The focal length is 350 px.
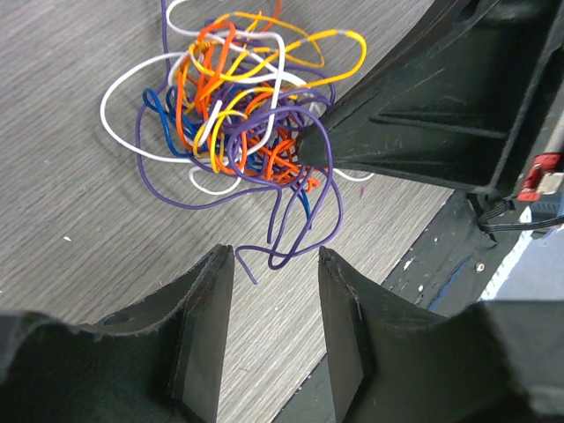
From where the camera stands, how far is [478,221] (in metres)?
0.316

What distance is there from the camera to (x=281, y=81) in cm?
13.5

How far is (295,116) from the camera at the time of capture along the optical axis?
14.6 centimetres

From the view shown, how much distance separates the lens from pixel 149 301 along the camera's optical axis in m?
0.087

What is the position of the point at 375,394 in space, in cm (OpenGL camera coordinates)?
(1.9, -3.7, -6.9)

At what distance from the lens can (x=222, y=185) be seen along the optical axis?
0.196 m

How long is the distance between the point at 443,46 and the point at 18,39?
169 millimetres

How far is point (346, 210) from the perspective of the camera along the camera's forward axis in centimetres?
24.2

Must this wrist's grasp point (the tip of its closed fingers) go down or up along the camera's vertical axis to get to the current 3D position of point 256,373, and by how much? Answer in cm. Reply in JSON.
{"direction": "down", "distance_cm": 8.3}

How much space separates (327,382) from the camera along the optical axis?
247 mm

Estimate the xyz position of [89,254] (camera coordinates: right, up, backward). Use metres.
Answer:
(-0.093, -0.020, -0.166)

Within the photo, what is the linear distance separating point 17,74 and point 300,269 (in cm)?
17.8

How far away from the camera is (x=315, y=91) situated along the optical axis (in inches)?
5.47

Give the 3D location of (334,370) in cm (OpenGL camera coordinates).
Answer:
(1.7, -5.3, -11.6)

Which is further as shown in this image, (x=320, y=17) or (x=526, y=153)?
(x=320, y=17)

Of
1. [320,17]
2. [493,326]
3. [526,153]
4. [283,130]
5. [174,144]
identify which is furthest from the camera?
[320,17]

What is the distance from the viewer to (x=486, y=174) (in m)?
0.133

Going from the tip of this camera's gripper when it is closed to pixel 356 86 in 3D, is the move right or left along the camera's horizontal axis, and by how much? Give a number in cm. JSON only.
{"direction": "right", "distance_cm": 3.3}

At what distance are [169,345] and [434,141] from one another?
0.122 metres

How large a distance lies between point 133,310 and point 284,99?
0.095 m

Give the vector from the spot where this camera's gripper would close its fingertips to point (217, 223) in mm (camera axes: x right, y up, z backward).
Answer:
(-34, 13, -47)

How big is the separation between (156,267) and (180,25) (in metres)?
0.126

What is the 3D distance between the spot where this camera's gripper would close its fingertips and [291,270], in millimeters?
77

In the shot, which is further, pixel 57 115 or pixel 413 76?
pixel 57 115

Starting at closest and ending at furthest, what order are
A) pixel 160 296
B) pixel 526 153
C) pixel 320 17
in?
1. pixel 160 296
2. pixel 526 153
3. pixel 320 17

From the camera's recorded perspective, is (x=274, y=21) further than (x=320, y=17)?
No

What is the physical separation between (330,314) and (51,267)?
0.130 metres
